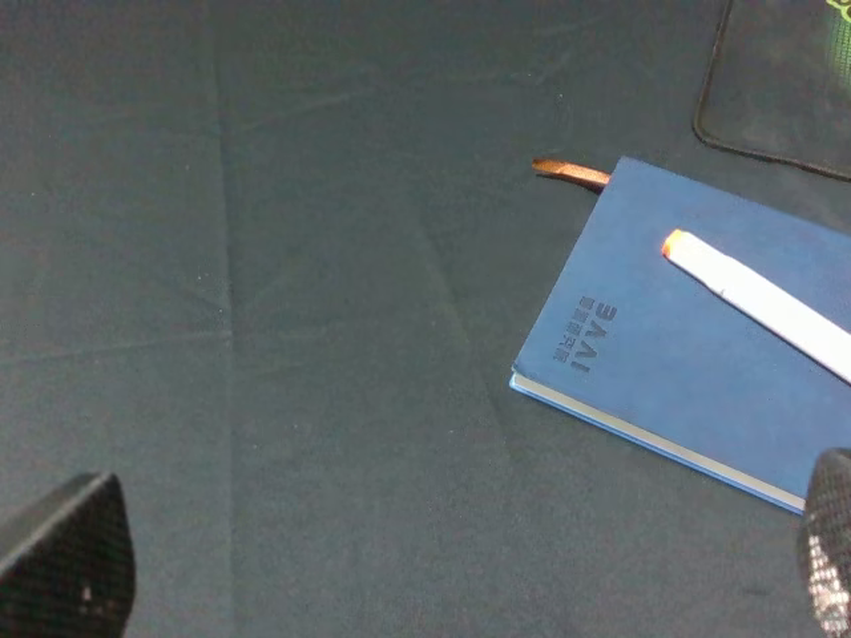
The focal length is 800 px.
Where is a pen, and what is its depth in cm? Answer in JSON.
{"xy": [725, 275], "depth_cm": 39.1}
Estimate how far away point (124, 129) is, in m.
0.480
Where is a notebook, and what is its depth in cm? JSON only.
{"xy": [630, 348], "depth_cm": 38.2}
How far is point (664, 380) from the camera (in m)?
0.374
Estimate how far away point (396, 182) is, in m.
0.459
